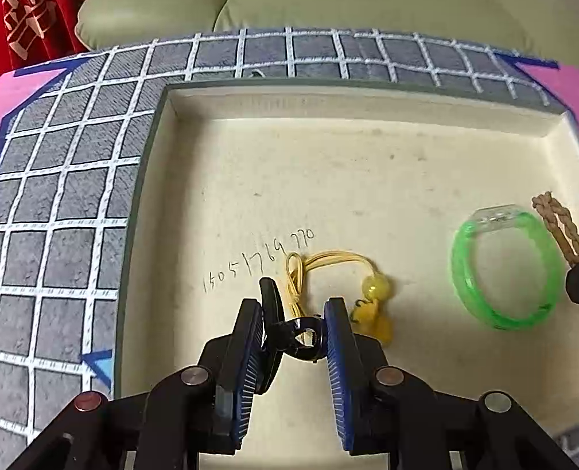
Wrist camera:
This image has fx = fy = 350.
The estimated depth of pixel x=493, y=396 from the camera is 6.4 centimetres.
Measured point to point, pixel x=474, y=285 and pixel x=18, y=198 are 29.4 centimetres apart.
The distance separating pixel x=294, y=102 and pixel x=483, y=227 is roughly 13.9 centimetres.
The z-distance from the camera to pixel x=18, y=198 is 19.5 centimetres.
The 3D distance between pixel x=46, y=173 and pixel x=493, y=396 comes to 26.8 centimetres.
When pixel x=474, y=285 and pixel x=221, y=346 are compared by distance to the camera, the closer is pixel x=221, y=346.
